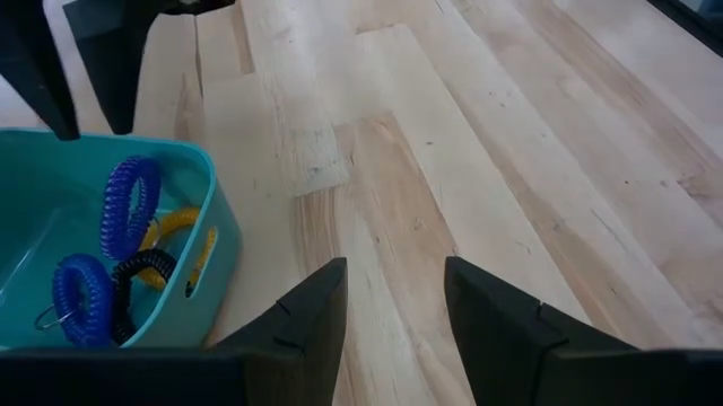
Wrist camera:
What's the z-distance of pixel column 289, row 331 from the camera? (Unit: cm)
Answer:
roughly 6.2 centimeters
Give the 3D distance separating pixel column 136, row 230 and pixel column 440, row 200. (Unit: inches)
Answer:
roughly 6.4 inches
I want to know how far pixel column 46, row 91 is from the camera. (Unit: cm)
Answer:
roughly 15.3 centimeters
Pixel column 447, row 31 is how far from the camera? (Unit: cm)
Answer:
roughly 29.4 centimeters
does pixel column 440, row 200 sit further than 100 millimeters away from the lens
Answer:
yes
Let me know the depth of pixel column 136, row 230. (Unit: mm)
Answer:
roughly 181 millimeters
